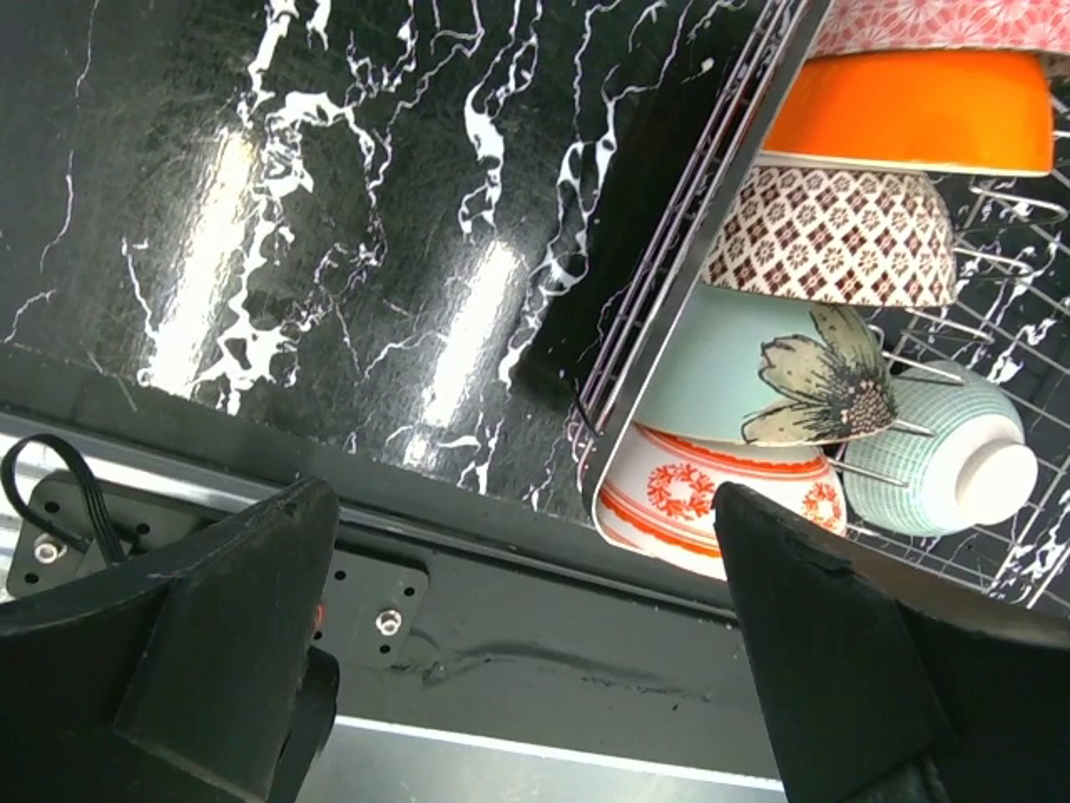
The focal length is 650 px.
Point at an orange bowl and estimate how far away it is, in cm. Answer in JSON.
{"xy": [920, 109], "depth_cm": 22.5}
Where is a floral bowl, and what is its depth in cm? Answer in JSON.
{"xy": [756, 368], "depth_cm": 24.1}
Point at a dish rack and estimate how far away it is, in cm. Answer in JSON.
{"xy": [1005, 330], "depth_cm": 43.5}
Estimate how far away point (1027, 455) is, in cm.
35.4
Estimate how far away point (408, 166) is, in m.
0.310
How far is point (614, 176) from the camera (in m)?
0.336
